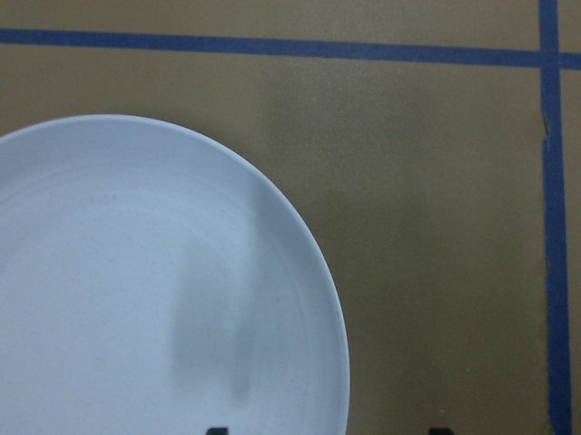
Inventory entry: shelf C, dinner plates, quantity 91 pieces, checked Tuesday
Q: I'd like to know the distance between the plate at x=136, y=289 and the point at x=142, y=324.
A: 1.7cm.
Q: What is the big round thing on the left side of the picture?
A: It looks like a plain white plate, partly cut off by the edge of the picture.
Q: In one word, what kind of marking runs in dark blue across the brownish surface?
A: Lines
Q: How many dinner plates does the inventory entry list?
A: 91 pieces
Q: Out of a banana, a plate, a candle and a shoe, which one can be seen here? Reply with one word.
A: Plate
